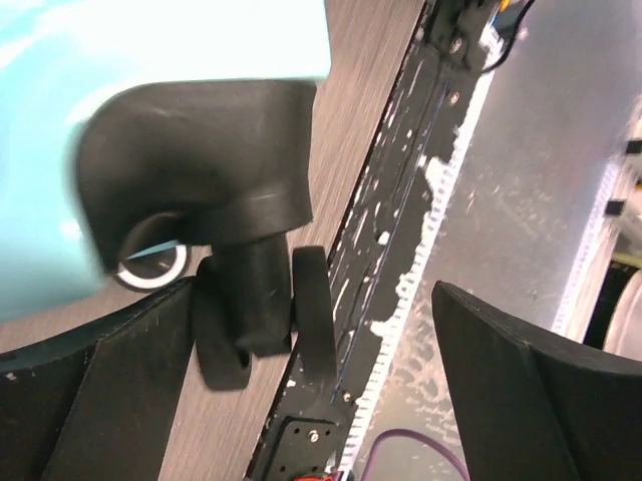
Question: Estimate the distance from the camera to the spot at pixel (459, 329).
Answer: 4.7 inches.

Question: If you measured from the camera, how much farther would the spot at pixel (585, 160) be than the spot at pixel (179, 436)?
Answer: 11.3 inches.

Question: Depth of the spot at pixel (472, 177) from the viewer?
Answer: 19.1 inches.

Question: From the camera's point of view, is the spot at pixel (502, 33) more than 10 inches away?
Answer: Yes.

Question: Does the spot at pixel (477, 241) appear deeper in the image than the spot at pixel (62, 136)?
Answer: Yes.

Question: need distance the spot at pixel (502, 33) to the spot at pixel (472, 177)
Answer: 7.0 inches.

